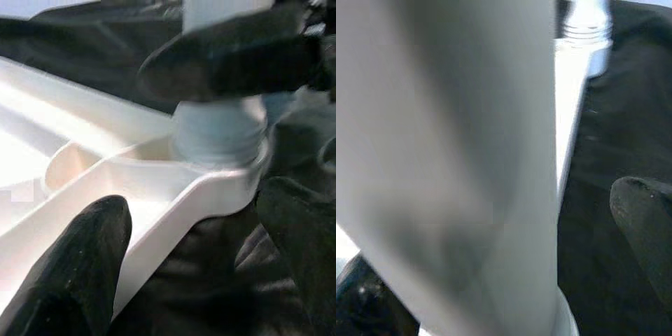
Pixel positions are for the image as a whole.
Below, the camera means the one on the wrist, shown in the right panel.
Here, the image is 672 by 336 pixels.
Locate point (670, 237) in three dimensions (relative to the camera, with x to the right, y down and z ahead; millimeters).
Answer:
(43, 18, 73)

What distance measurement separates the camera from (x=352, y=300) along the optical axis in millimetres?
61

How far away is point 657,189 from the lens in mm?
77

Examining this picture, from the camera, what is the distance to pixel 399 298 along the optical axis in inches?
2.98

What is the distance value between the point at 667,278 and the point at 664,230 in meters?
0.012

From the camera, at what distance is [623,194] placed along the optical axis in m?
0.086

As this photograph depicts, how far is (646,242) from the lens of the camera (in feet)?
0.260

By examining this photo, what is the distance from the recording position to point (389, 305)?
68 mm

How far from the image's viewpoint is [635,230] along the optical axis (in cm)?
8.3

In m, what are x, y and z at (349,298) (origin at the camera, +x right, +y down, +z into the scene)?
(-0.034, 0.028, 0.062)

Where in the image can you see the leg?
[455,154]

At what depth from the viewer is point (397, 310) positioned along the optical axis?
69 millimetres
